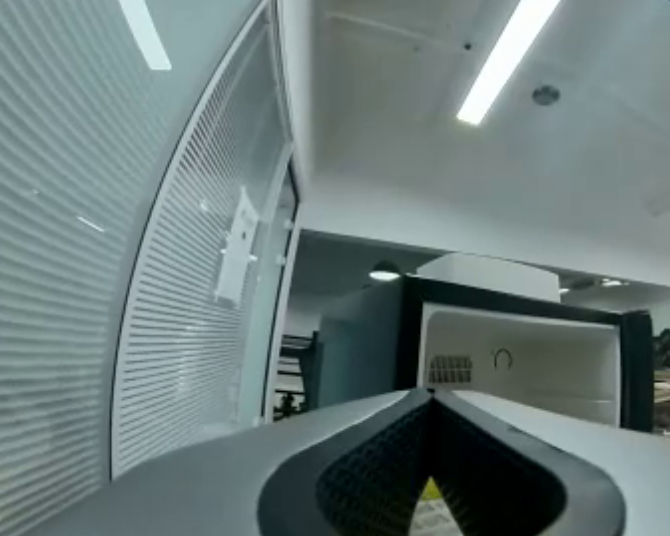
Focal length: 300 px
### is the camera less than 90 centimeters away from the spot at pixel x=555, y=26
No

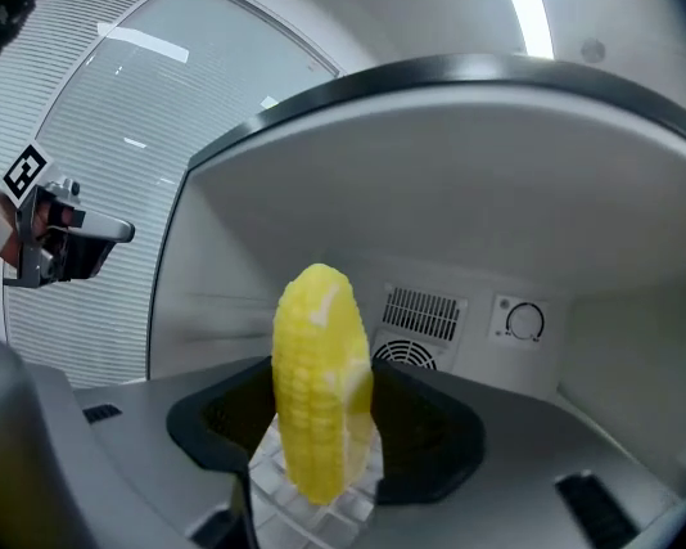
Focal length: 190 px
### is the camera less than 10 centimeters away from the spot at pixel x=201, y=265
No

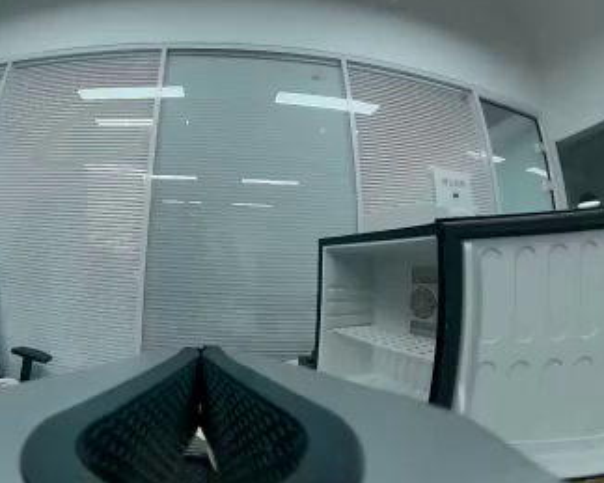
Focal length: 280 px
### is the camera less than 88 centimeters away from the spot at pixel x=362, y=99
No

